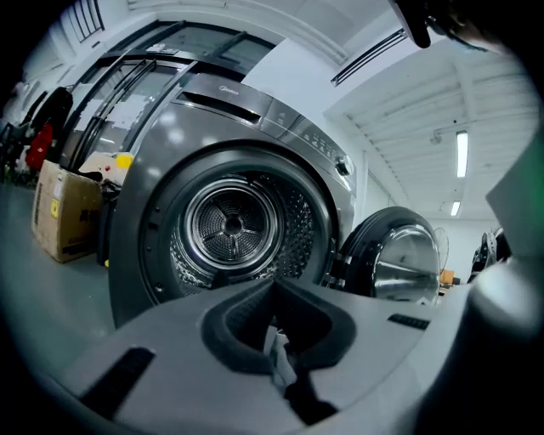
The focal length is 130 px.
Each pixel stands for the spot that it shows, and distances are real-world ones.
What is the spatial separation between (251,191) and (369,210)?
2.61 metres

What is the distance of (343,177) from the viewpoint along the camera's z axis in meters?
0.36

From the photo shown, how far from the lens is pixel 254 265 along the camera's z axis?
0.72 metres

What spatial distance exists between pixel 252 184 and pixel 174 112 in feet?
1.83

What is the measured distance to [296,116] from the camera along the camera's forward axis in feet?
0.91

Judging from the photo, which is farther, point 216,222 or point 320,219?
point 216,222

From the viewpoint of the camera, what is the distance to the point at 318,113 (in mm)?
1487

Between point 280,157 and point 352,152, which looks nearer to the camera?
point 280,157

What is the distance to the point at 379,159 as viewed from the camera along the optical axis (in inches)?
84.93

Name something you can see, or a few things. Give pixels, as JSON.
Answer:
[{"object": "pale scrap", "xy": [282, 359]}]

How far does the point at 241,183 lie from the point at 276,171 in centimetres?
46.8

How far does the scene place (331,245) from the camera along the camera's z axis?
0.35 metres

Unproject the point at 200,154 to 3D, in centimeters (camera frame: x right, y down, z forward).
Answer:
(-13.2, -11.3, 20.1)

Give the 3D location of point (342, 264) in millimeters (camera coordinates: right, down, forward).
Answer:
(193, 134, 316)

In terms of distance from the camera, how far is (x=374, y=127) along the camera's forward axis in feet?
5.31

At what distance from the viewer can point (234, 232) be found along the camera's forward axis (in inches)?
27.38

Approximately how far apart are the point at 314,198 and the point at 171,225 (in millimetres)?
325
